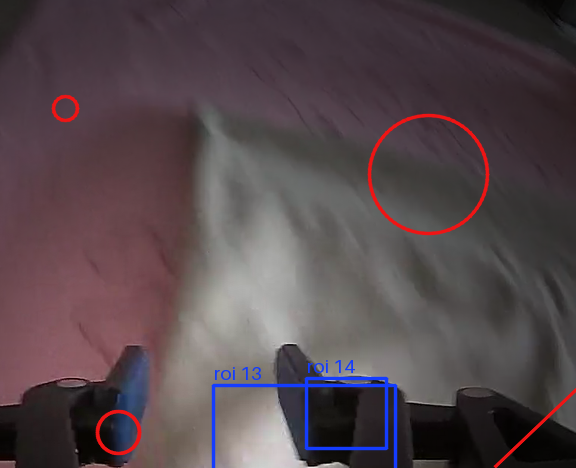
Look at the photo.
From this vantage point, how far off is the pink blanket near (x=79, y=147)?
281 mm
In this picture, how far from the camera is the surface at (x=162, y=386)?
209 mm
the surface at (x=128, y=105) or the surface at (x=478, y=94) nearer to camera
The surface at (x=128, y=105)
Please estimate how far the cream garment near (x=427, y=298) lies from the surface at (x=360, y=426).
204 mm
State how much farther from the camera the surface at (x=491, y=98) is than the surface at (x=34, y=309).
279 mm
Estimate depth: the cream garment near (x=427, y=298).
281 mm
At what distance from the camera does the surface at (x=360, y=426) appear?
87 mm
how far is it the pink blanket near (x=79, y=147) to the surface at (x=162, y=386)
142 mm
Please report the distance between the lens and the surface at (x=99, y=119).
300 mm
